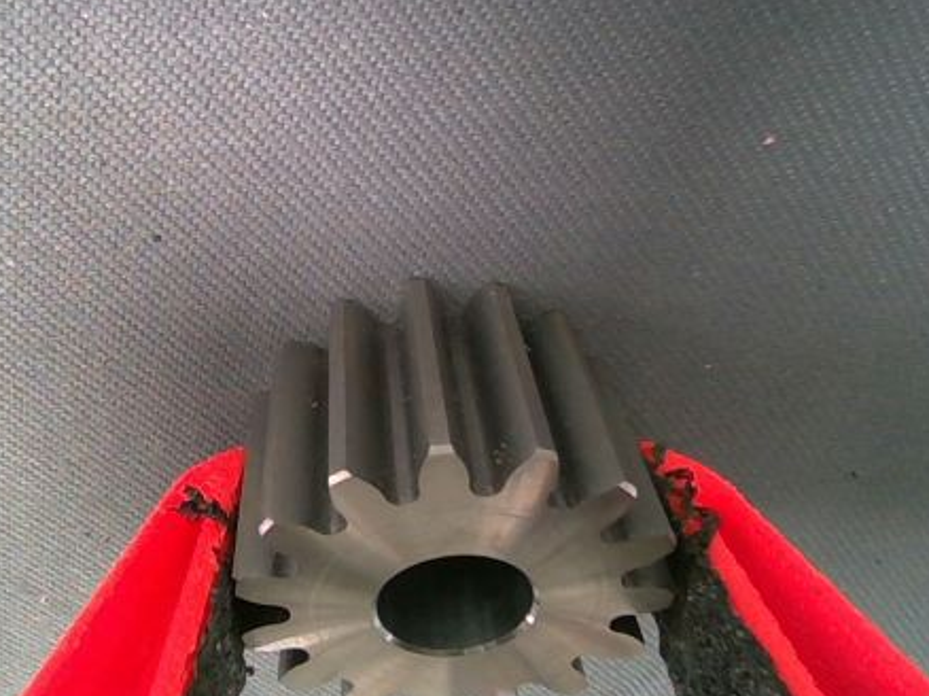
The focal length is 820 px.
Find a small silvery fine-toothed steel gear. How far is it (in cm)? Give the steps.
Pixel: (454, 527)
Edge pixels: (244, 486), (667, 518)
Size in the image = √((667 - 244)² + (518 - 486)²) = 424 px
Physical size ≈ 4.1 cm
Distance = focal length × physical size / size in the image = 820 × 4.1 / 424 = 7.9 cm
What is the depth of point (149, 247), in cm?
8.6
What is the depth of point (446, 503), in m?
0.071
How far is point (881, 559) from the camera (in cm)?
12.0
